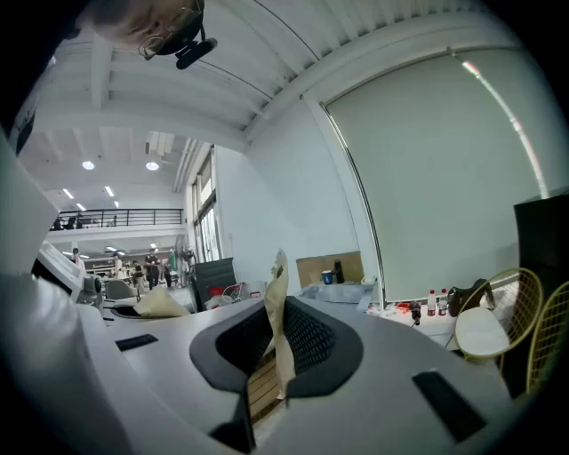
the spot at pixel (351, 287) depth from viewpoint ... 79.1 centimeters.
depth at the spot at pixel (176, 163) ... 508.1 centimeters.
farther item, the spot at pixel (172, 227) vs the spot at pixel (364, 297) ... The spot at pixel (172, 227).
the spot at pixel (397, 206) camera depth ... 86.1 centimeters.
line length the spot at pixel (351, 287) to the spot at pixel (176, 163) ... 784.8 centimeters.
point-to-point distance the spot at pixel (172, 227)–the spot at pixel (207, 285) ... 597.2 centimeters.
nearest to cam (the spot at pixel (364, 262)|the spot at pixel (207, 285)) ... The spot at pixel (364, 262).
